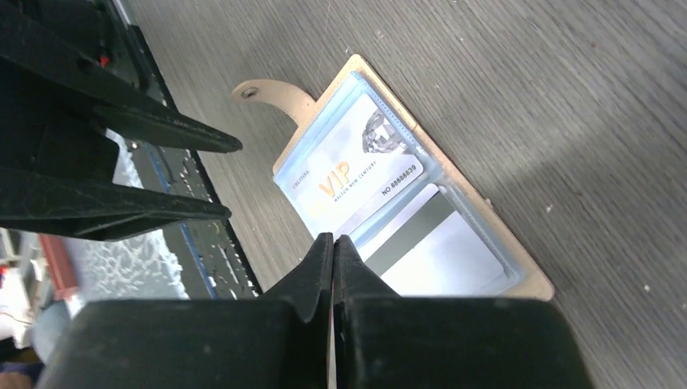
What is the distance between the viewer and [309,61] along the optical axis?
222 mm

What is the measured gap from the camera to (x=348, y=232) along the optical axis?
213 mm

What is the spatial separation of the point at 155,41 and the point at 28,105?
0.214 metres

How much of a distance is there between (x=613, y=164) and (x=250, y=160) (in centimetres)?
22.4

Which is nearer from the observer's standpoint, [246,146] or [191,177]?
[246,146]

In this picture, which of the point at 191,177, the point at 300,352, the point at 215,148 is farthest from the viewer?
the point at 191,177

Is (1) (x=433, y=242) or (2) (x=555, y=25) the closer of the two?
(2) (x=555, y=25)

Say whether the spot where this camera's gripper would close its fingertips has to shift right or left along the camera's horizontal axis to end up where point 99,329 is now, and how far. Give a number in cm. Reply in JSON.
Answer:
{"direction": "left", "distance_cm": 1.9}

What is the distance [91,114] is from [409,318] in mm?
204

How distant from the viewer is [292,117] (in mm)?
235

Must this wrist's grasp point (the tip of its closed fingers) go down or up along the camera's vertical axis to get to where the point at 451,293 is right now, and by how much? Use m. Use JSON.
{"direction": "down", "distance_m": 0.030}

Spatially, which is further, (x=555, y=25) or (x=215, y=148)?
(x=215, y=148)

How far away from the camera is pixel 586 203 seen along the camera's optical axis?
14.3 cm

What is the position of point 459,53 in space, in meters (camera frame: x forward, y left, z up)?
(0.165, -0.057, 0.069)

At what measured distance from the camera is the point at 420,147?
179 mm

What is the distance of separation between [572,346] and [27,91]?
21.3cm

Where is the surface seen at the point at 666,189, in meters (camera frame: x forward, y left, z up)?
(0.128, -0.120, 0.004)

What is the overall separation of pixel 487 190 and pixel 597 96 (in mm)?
56

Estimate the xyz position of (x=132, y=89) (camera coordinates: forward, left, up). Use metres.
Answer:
(0.172, 0.103, 0.054)

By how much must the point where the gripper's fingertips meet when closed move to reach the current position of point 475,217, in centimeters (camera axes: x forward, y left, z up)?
(1.6, -6.7, 0.9)

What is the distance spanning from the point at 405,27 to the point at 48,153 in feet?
0.617

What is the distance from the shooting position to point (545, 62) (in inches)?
5.69

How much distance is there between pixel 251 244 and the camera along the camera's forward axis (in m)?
0.288

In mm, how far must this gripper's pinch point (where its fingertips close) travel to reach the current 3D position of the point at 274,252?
132

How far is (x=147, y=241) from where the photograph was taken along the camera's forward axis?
1.320 ft

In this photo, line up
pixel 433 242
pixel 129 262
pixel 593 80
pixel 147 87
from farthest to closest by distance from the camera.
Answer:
pixel 129 262
pixel 147 87
pixel 433 242
pixel 593 80

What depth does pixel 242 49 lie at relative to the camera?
26.0 centimetres
